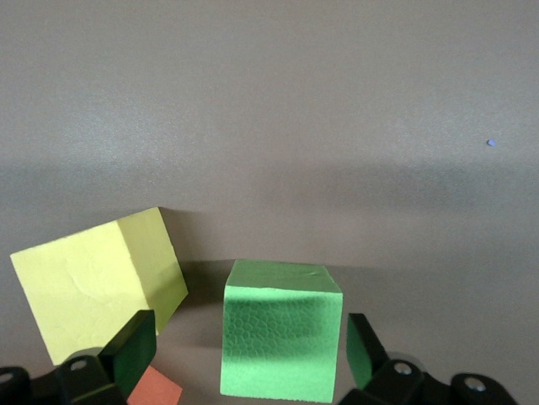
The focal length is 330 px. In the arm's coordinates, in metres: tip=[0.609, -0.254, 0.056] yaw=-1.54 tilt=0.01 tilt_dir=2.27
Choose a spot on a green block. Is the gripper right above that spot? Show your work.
Green block: at (283, 307)
Going straight down, the gripper lands at: (252, 326)
Error right in the image ≈ 0.016 m
Error up in the image ≈ 0.011 m
Image right, in the arm's axes = (cos(yaw), sin(yaw)) = (cos(-1.54), sin(-1.54)) = (0.031, -1.000)
Image up, in the arm's axes = (-sin(yaw), cos(yaw)) = (1.000, 0.031)
Move = error right × image right + error up × image up = 0.016 × (0.031, -1.000) + 0.011 × (1.000, 0.031) = (0.011, -0.016) m
New position = tip + move = (0.609, -0.254) + (0.011, -0.016) = (0.620, -0.270) m
Distance to move = √(0.011² + (-0.016)²) = 0.019 m
Lined up (within 0.02 m)? 0.019 < 0.02, so yes
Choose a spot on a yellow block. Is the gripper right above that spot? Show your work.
Yellow block: at (87, 280)
Going straight down, the gripper lands at: (252, 326)
Error right in the image ≈ -0.084 m
Error up in the image ≈ 0.026 m
Image right, in the arm's axes = (cos(yaw), sin(yaw)) = (cos(-1.54), sin(-1.54)) = (0.031, -1.000)
Image up, in the arm's axes = (-sin(yaw), cos(yaw)) = (1.000, 0.031)
Move = error right × image right + error up × image up = -0.084 × (0.031, -1.000) + 0.026 × (1.000, 0.031) = (0.023, 0.085) m
New position = tip + move = (0.609, -0.254) + (0.023, 0.085) = (0.632, -0.169) m
Distance to move = √(0.023² + 0.085²) = 0.088 m
Lined up (within 0.02 m)? 0.088 ≥ 0.02, so no
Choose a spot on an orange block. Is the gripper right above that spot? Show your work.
Orange block: at (154, 390)
Going straight down, the gripper lands at: (252, 326)
Error right in the image ≈ -0.072 m
Error up in the image ≈ -0.066 m
Image right, in the arm's axes = (cos(yaw), sin(yaw)) = (cos(-1.54), sin(-1.54)) = (0.031, -1.000)
Image up, in the arm's axes = (-sin(yaw), cos(yaw)) = (1.000, 0.031)
Move = error right × image right + error up × image up = -0.072 × (0.031, -1.000) + (-0.066) × (1.000, 0.031) = (-0.068, 0.070) m
New position = tip + move = (0.609, -0.254) + (-0.068, 0.070) = (0.541, -0.184) m
Distance to move = √((-0.068)² + 0.070²) = 0.098 m
Lined up (within 0.02 m)? 0.098 ≥ 0.02, so no
